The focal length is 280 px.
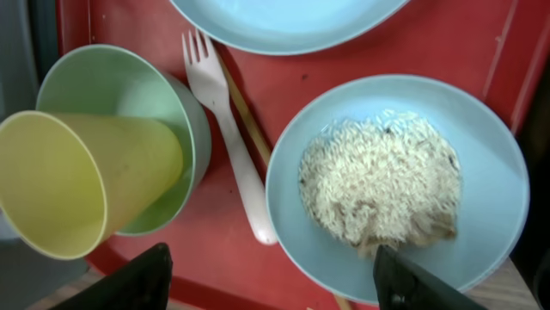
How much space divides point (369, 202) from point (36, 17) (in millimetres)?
253

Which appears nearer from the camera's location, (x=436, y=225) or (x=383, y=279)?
(x=383, y=279)

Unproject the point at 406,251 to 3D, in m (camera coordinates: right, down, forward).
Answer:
(0.081, 0.058, 0.167)

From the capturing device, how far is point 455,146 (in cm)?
15.3

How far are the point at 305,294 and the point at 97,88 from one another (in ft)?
0.694

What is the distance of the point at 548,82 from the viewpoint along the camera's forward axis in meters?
0.140

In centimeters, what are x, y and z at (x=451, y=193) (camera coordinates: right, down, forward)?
(10.3, 2.2, 15.8)

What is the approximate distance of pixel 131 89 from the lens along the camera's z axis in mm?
200

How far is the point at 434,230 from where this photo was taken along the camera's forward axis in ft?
0.521

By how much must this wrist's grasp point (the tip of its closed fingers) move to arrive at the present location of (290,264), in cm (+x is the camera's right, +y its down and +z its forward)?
(1.4, 4.8, 11.5)

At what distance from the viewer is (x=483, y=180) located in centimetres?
13.8

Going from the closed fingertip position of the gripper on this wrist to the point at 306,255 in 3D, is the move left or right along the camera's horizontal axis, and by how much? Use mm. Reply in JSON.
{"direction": "right", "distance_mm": 20}

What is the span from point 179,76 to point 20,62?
0.341ft

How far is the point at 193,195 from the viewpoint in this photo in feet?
0.715

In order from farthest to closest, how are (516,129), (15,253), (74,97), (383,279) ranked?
(15,253)
(74,97)
(516,129)
(383,279)

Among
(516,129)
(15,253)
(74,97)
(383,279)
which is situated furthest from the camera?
(15,253)

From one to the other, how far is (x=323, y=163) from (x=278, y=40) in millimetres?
82

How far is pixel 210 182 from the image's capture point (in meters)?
0.212

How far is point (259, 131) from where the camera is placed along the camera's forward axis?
192mm

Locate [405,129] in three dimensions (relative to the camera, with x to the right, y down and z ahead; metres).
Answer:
(0.079, -0.015, 0.165)

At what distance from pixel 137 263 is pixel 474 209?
160 millimetres

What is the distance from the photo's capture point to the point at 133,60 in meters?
0.159

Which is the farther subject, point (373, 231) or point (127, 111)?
point (127, 111)

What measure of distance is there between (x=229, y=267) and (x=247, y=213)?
0.182 ft

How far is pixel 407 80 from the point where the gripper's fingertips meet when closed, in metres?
0.096

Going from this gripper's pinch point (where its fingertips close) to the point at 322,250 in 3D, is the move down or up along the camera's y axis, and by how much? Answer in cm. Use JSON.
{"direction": "down", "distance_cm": 2.4}

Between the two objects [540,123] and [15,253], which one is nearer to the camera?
[540,123]
